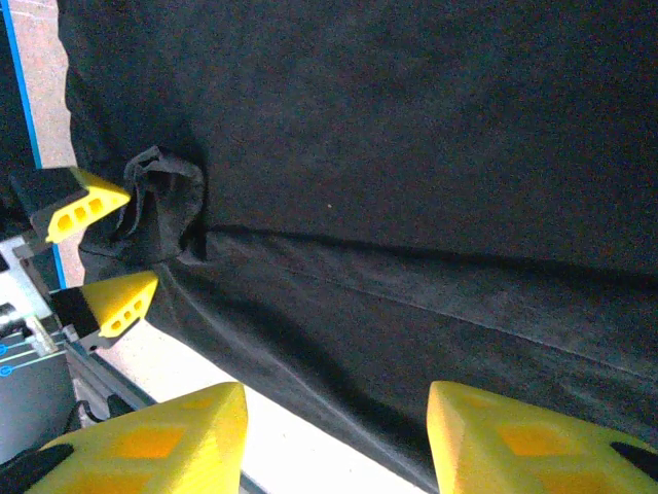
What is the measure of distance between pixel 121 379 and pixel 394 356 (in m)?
0.462

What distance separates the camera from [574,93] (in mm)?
130

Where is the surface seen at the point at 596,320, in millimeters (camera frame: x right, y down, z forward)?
(90, 24, 135)

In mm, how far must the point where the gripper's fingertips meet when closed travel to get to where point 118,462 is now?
48

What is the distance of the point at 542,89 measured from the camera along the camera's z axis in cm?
13.6

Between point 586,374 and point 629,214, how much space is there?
5.7cm

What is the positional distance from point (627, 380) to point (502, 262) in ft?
0.181

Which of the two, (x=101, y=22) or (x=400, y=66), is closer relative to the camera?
(x=400, y=66)

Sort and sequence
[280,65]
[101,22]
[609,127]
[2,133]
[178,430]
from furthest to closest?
[2,133], [101,22], [280,65], [609,127], [178,430]

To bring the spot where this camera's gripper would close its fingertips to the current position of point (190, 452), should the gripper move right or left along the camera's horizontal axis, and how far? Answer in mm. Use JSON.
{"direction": "left", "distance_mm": 23}

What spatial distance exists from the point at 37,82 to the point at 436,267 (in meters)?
0.586

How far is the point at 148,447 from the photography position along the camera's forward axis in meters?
0.072

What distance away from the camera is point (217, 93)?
254mm

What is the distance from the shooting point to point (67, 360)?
69.9cm

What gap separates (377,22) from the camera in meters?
0.171

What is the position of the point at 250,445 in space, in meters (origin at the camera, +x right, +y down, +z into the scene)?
(-0.065, 0.157, 0.324)

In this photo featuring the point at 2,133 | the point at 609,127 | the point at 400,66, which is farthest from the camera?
the point at 2,133

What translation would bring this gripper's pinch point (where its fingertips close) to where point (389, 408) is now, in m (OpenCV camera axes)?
(0.028, 0.044, 0.109)

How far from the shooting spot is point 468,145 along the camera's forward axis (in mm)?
156

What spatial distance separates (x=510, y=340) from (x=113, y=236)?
354mm

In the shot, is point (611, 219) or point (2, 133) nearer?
point (611, 219)

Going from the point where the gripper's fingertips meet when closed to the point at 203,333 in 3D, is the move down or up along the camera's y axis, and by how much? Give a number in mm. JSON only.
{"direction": "down", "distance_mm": 30}

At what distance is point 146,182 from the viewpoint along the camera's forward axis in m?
0.308

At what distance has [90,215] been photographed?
26.6cm

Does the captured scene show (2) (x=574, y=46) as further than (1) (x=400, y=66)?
No

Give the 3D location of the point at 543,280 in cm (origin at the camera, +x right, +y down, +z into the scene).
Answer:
(7.7, 1.1, 14.5)

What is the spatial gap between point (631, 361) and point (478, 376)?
0.056 meters
